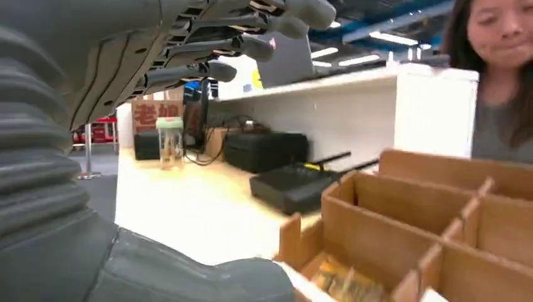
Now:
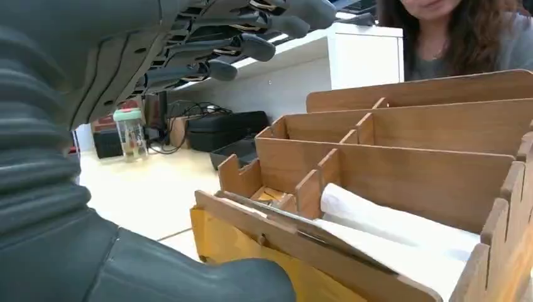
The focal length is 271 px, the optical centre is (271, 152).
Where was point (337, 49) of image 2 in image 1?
[406, 89]
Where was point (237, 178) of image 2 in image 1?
[297, 242]
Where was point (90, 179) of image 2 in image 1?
[125, 183]
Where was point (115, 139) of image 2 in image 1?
[154, 144]
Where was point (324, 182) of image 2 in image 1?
[422, 285]
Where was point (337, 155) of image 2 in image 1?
[441, 255]
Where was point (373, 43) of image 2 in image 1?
[444, 85]
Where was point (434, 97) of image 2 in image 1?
out of view
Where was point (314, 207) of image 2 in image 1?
out of view
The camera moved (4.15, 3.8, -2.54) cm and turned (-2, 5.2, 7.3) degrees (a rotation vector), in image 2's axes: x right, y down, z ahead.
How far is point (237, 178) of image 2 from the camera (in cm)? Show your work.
In image 1: (297, 242)
Lens distortion: small
With the camera's turn undone = (297, 242) rotated by (2, -5.2, -7.3) degrees = (283, 229)
Parallax in y = 229 - 178 = 51 px
Pixels from centre = 229 - 152 = 77 px
Depth = (focal length * move down - pixels from centre * move ahead) / parallax = (271 * 3.8 - 77 * (-2.54)) / 51 = (1029.8 - (-195.58)) / 51 = 1225.38 / 51 = 24.0 cm
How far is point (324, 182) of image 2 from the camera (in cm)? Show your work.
In image 1: (422, 285)
Lens distortion: small
With the camera's turn undone = (422, 285) rotated by (2, -5.2, -7.3) degrees = (403, 250)
Parallax in x = 403 - 324 = 79 px
Pixels from centre = 403 - 271 = 132 px
Depth = (focal length * move right - pixels from centre * move ahead) / parallax = (271 * 4.15 - 132 * (-2.54)) / 79 = (1124.65 - (-335.28)) / 79 = 1459.93 / 79 = 18.5 cm
